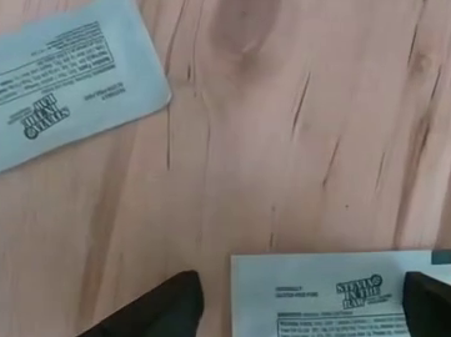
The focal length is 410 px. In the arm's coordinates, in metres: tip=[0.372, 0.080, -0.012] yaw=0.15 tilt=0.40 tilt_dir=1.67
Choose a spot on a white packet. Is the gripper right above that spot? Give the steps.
White packet: at (54, 81)
Going straight down, the gripper lands at: (308, 286)
Offset right in the picture ≈ -0.067 m
Offset up in the picture ≈ 0.054 m
Picture right, in the arm's axes = (cos(yaw), sin(yaw)) = (cos(0.15), sin(0.15)) = (0.989, 0.149)
Picture up, in the arm's axes = (-sin(yaw), cos(yaw)) = (-0.149, 0.989)
Move = offset right * picture right + offset up * picture up = -0.067 * (0.989, 0.149) + 0.054 * (-0.149, 0.989) = (-0.074, 0.043) m
New position = tip + move = (0.372, 0.080) + (-0.074, 0.043) = (0.298, 0.123) m
Length of the move = sqrt((-0.074)^2 + 0.043^2) = 0.086 m
Lined up (within 0.02 m)? 0.086 >= 0.02, so no
